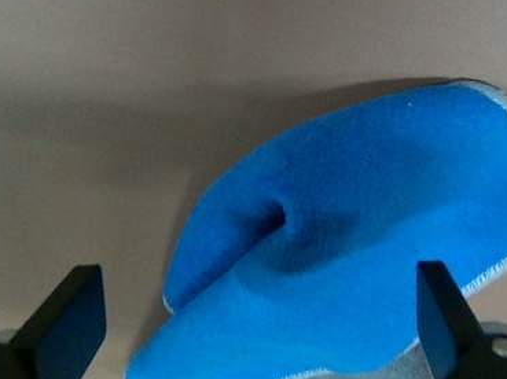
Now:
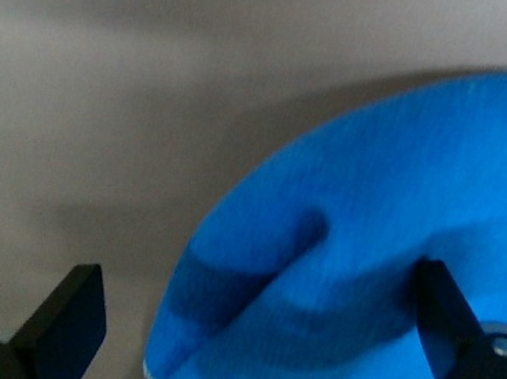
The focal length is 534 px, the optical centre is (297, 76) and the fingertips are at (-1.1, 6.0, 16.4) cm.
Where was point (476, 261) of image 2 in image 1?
[421, 230]
